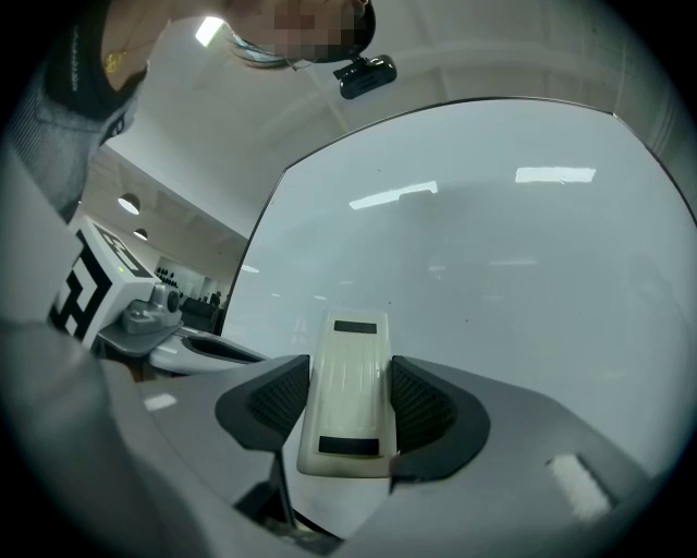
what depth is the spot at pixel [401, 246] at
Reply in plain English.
Approximately 21.2 cm.
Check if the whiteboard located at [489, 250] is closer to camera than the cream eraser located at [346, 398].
No
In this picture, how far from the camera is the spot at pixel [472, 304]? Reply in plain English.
Roughly 14.5 cm.
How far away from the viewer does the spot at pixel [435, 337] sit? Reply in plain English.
It's roughly 15.3 cm from the lens.
